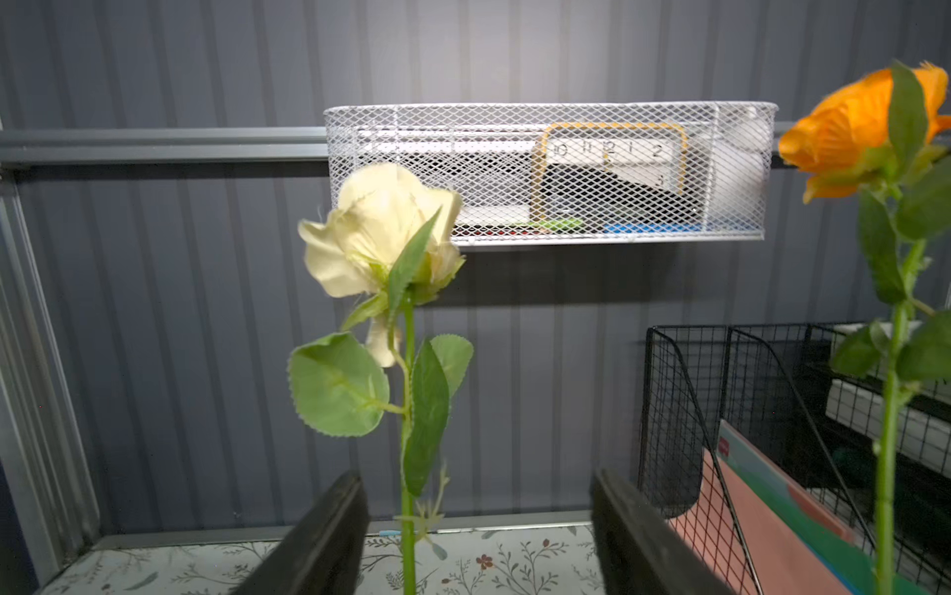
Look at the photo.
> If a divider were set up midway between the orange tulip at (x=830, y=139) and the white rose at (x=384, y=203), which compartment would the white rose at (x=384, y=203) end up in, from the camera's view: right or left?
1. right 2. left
2
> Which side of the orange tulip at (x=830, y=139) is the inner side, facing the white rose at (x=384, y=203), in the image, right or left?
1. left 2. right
1
